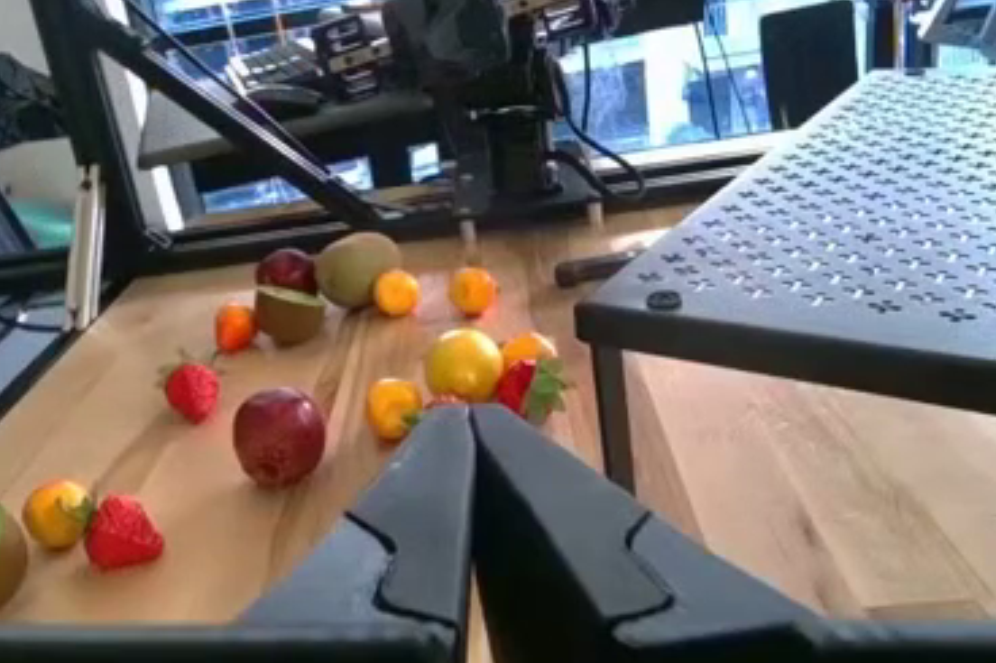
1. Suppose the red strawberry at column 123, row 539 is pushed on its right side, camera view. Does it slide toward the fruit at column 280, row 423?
no
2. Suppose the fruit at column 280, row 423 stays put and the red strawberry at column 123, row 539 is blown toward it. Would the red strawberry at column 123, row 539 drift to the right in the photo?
yes
